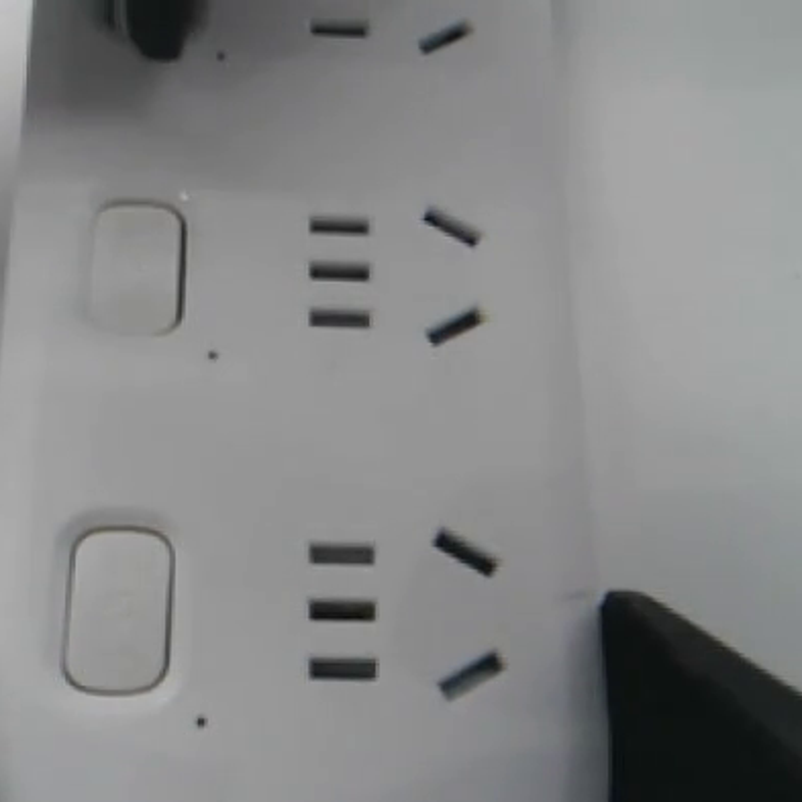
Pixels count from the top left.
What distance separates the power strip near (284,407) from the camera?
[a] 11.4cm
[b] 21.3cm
a
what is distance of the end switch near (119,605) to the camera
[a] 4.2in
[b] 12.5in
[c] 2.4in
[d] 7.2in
a
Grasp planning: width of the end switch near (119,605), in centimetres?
1.1cm
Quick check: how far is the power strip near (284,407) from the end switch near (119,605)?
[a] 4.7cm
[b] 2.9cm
b
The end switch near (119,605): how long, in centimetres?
1.7cm
